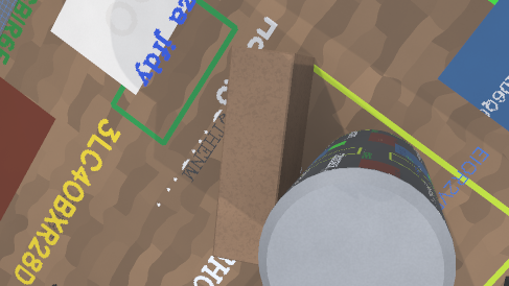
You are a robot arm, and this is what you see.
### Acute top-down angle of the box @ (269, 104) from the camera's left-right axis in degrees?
84°

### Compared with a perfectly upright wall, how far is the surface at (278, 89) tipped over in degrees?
90°

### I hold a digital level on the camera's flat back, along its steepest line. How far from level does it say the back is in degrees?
18°

